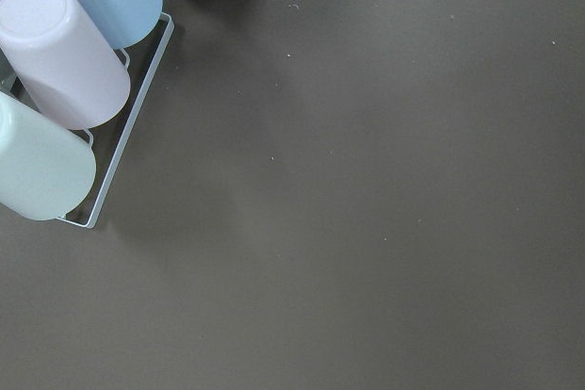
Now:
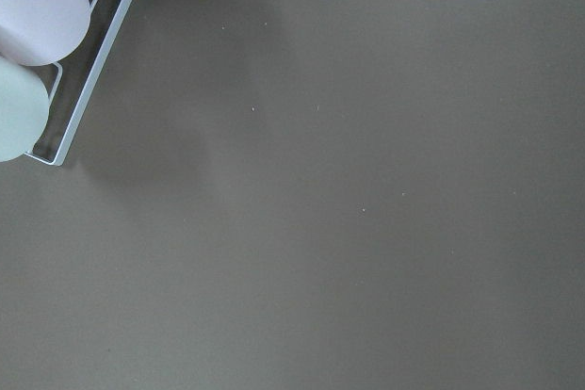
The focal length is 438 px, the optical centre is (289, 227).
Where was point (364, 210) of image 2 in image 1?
[385, 240]
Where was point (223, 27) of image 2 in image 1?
[239, 90]
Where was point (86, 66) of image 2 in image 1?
[114, 133]
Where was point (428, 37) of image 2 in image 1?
[419, 84]
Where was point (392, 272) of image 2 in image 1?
[420, 296]
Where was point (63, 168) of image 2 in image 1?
[96, 229]
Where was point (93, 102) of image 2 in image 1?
[123, 165]
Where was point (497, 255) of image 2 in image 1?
[513, 269]
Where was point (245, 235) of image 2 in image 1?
[277, 276]
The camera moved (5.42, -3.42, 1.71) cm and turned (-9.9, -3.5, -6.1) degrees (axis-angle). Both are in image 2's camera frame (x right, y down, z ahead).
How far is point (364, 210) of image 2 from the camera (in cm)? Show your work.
Match in image 1: (385, 240)
Lens distortion: small
Without the rotation = (385, 240) rotated by (9.9, 3.5, 6.1) degrees = (416, 176)
Shift in x = 416 - 364 = 52 px
Pixels from centre = 416 - 289 = 127 px
Depth = (focal length * move right - pixels from centre * move ahead) / shift = (438 * 5.42 - 127 * 1.71) / 52 = (2373.96 - 217.17) / 52 = 2156.79 / 52 = 41.5 cm
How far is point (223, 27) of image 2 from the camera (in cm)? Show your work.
Match in image 1: (239, 90)
Lens distortion: small
Without the rotation = (239, 90) rotated by (9.9, 3.5, 6.1) degrees = (283, -1)
Shift in x = 283 - 223 = 60 px
Pixels from centre = 283 - 289 = -6 px
Depth = (focal length * move right - pixels from centre * move ahead) / shift = (438 * 5.42 - (-6) * 1.71) / 60 = (2373.96 - (-10.26)) / 60 = 2384.22 / 60 = 39.7 cm
